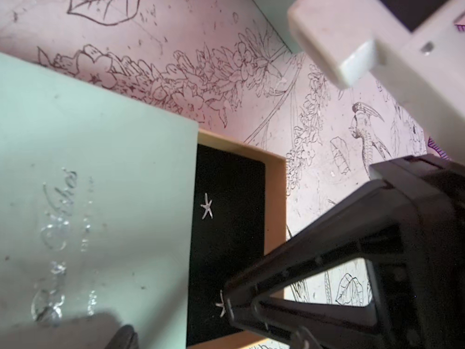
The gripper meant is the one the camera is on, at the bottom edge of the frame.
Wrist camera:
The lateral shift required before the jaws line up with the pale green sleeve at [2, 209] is 53 millimetres left.
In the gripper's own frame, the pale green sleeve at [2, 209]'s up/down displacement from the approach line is 44 millimetres up.
